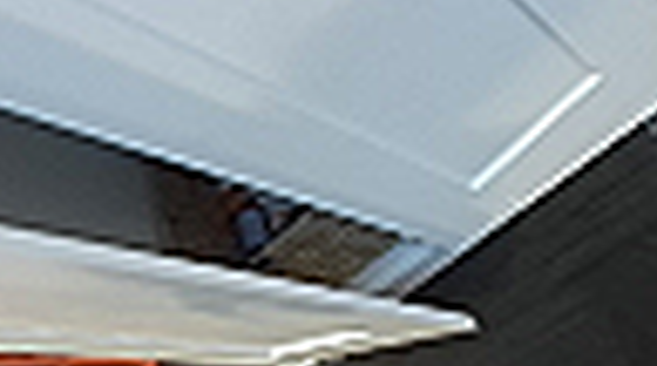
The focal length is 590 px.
> Estimate the distance that separates the surface at x=308, y=267 and the surface at x=159, y=84. (in inches) Leave out the unit.
19.7
> Estimate the distance that separates the surface at x=281, y=159 and the surface at x=626, y=84. (in inches) Leave out the unit.
17.5
> Estimate the distance that separates the surface at x=592, y=199 and the surface at x=619, y=44. (in inches) Leave out the unit.
9.8
> Depth check: is the surface at x=308, y=267 in front of the surface at x=159, y=84 from the camera's point of view? Yes or no?
no
> What depth would a depth sensor at the camera report for the surface at x=592, y=199? (in inches) Leave out the unit.
32.6
